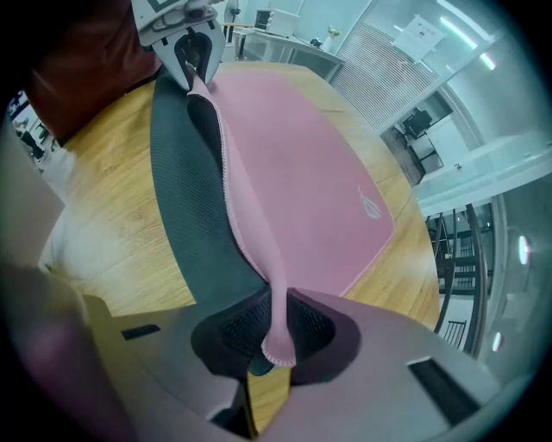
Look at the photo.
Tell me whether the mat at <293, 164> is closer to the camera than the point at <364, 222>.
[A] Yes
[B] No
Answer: A
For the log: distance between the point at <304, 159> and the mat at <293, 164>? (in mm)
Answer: 17 mm
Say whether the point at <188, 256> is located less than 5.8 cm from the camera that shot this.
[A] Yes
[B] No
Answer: B
